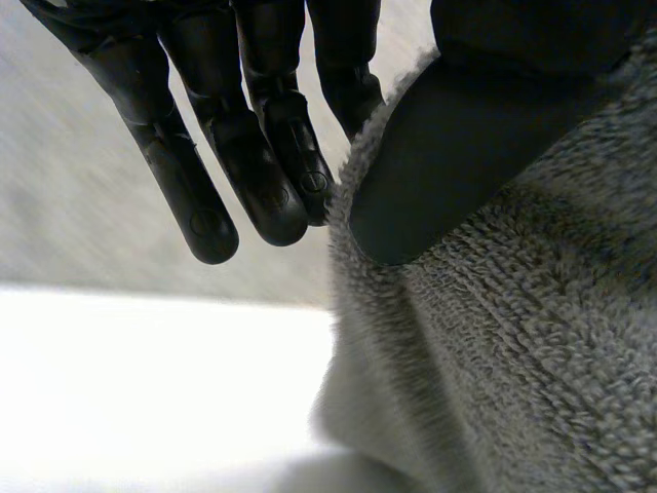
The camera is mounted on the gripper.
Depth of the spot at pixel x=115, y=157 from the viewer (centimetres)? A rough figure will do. 54
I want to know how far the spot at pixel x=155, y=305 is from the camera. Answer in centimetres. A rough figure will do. 57
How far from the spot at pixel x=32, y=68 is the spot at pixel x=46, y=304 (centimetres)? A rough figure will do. 28
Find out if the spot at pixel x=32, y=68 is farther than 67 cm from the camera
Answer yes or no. No.
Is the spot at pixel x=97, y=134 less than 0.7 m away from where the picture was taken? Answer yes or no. Yes.
